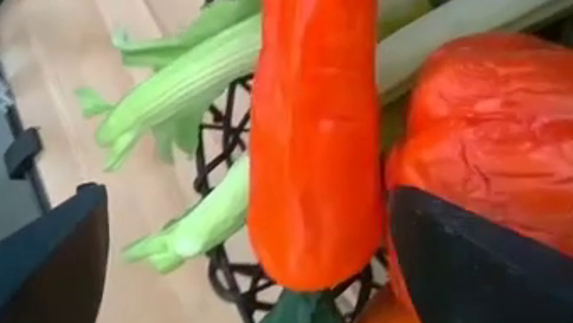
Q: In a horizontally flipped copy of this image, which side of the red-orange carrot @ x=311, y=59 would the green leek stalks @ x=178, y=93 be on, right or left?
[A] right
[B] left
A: A
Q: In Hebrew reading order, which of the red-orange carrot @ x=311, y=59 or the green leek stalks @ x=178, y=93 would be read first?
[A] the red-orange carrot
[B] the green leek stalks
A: A
